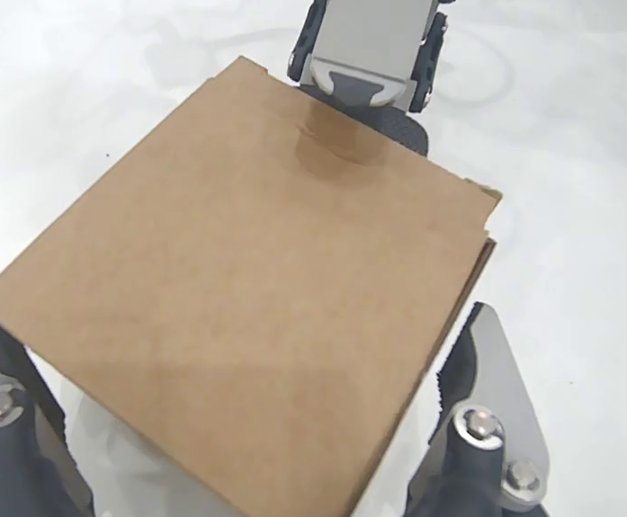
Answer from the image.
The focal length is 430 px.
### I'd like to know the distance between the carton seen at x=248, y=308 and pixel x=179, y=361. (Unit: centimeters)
1.9 centimeters.

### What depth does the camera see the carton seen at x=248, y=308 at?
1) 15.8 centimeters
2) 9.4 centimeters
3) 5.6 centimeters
2

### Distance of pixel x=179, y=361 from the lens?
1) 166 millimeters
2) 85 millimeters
2

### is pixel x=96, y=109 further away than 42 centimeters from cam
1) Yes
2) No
2

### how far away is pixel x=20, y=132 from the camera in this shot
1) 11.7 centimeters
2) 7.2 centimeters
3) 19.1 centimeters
3

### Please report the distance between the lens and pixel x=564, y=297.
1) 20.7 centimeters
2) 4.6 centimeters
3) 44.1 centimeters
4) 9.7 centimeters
1

